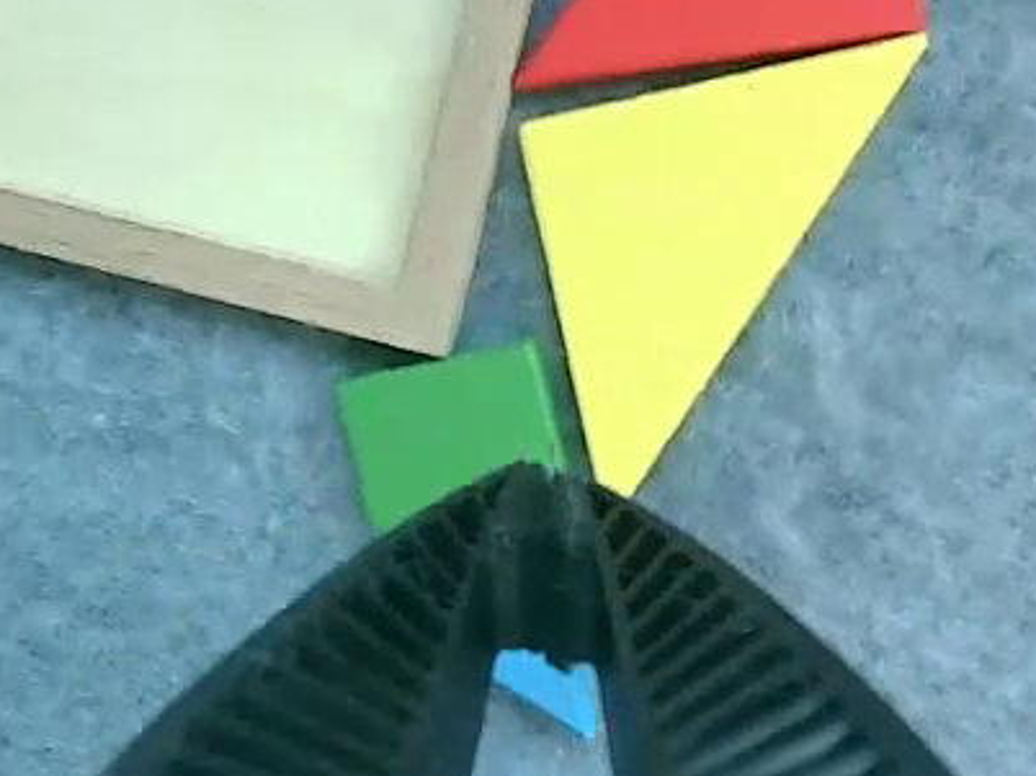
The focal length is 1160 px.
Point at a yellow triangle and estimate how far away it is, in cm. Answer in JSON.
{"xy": [679, 199], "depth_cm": 19.0}
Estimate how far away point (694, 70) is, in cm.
19.2
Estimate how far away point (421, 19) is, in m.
0.195
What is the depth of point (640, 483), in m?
0.198
